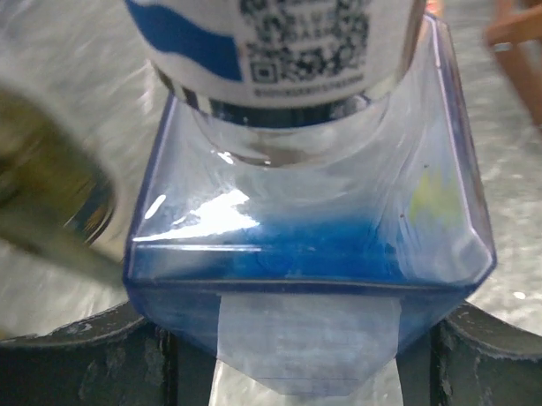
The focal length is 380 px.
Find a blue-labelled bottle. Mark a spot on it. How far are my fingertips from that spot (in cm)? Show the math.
Where the fingertips would meet: pixel (310, 259), depth ≈ 14.9 cm
Blue-labelled bottle: pixel (310, 244), depth ≈ 6.4 cm
Ahead = object depth - fingertip depth = 6.4 - 14.9 = -8.5 cm
Right of the fingertips ≈ 0.3 cm
Down from the fingertips ≈ -1.2 cm
Distance = sqrt(ahead^2 + right^2 + down^2) = sqrt((-8.5)^2 + 0.3^2 + (-1.2)^2) = 8.6 cm
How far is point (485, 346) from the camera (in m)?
0.060
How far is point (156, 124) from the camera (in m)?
0.406
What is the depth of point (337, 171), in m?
0.071
